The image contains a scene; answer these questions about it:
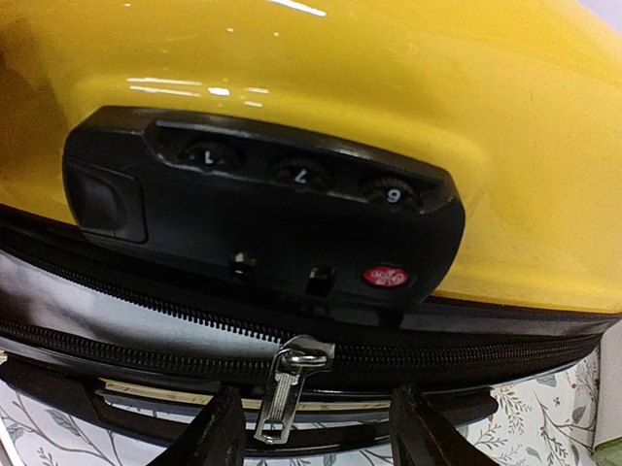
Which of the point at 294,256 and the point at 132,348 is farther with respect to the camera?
the point at 132,348

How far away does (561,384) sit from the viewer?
0.242 metres

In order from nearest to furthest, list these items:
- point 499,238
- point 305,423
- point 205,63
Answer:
1. point 205,63
2. point 499,238
3. point 305,423

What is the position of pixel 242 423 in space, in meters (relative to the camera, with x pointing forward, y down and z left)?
(0.091, 0.060, 0.022)

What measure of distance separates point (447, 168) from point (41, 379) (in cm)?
14.9

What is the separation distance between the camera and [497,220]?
0.073 meters

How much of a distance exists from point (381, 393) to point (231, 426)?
0.166 feet

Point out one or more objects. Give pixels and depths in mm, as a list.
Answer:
- black combination lock (262,209): 59 mm

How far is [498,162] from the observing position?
6.3 cm

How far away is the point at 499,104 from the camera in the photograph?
2.17 inches

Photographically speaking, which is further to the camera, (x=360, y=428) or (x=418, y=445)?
(x=360, y=428)

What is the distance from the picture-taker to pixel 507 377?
0.359 ft

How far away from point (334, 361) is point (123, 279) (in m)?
0.070

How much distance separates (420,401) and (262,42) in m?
0.091

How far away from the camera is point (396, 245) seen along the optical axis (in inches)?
2.40

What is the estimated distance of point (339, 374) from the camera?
3.72 inches

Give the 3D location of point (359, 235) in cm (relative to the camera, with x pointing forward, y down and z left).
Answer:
(6.1, 0.1, -0.9)

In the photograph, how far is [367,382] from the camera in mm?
97
